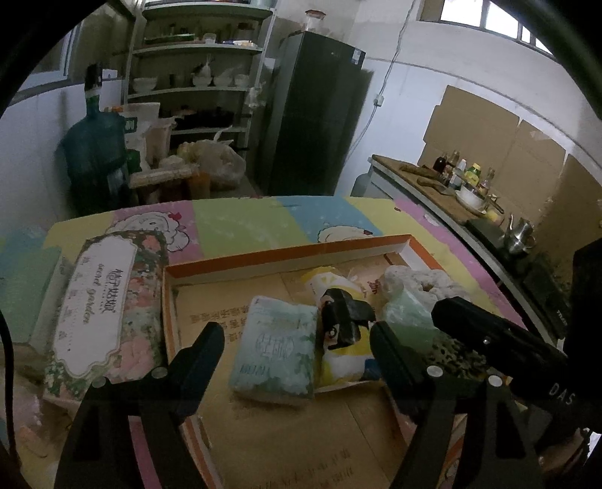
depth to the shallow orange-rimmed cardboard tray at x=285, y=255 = 214 mm
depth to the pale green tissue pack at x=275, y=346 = 140 mm
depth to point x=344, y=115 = 1611 mm
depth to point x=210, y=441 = 107 mm
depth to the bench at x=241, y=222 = 284 mm
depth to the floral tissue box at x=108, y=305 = 100 mm
